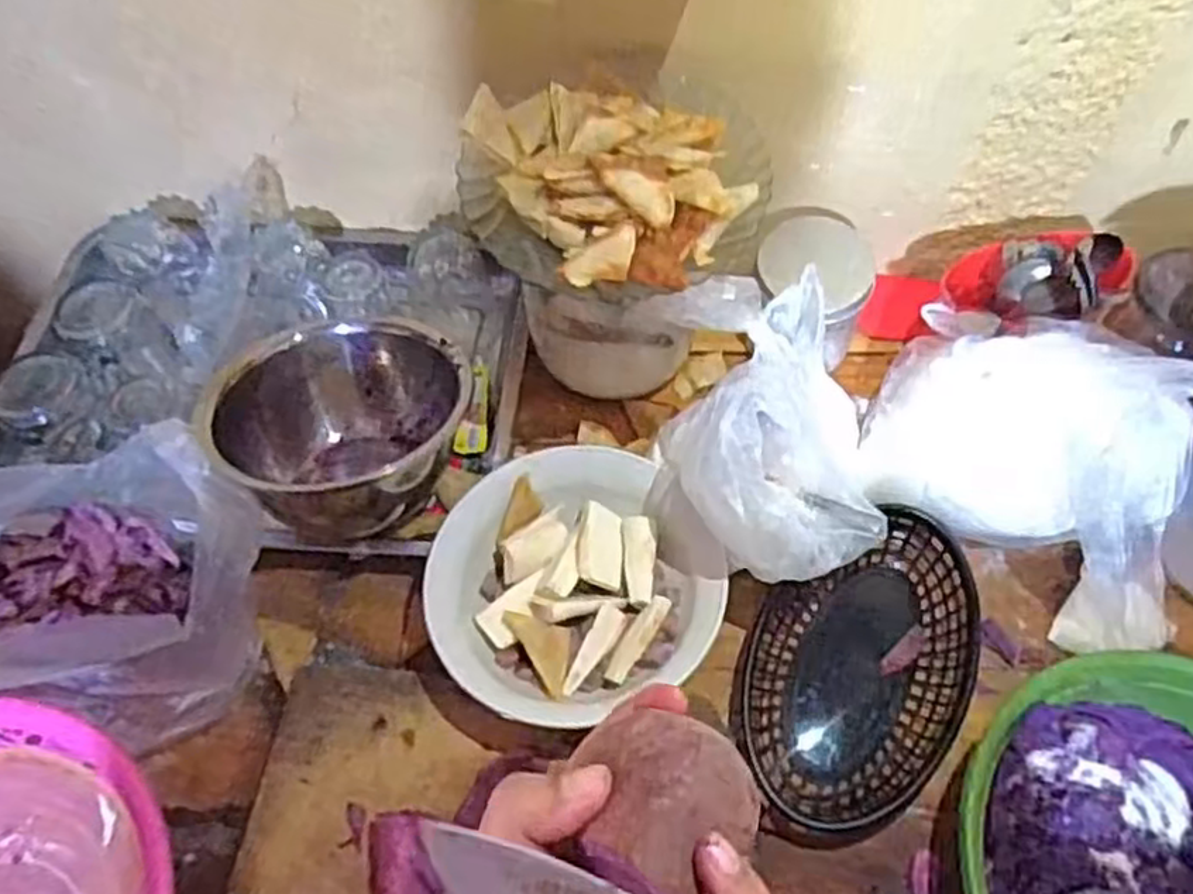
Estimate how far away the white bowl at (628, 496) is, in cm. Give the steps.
Edges: (421, 586), (728, 586)
Physical span ≈ 20.5 cm
Span in pixels = 728 - 421 = 307 px
Focal length ≈ 910 px
Depth = focal length × physical span / span in pixels = 910 × 20.5 / 307 = 60.8 cm
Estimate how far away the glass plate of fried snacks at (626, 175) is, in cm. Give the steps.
Edges: (457, 183), (769, 183)
Physical span ≈ 18.9 cm
Span in pixels = 769 - 457 = 312 px
Depth = focal length × physical span / span in pixels = 910 × 18.9 / 312 = 55.1 cm
